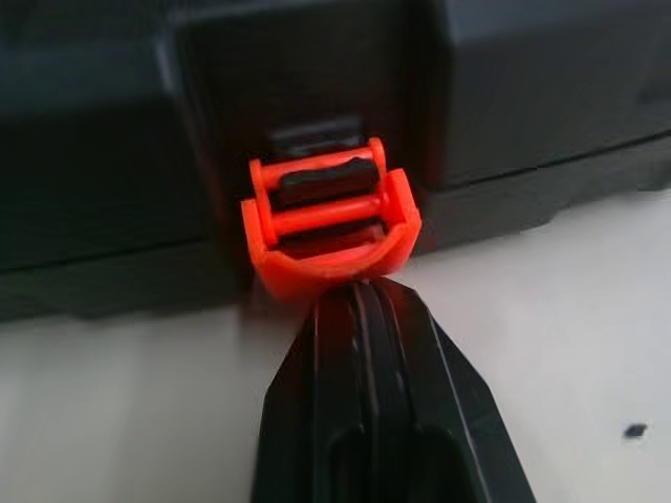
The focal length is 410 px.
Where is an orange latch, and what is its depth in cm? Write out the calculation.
Pixel: (297, 264)
Opposite edges: (247, 234), (414, 204)
Size in the image = sqrt((414 - 247)^2 + (234 - 204)^2) = 170 px
Real size: about 3.0 cm
Distance = focal length * real size / size in the image = 410 * 3.0 / 170 = 7.2 cm
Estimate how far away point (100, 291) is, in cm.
8.7
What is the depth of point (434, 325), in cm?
6.9
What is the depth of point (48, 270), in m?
0.078
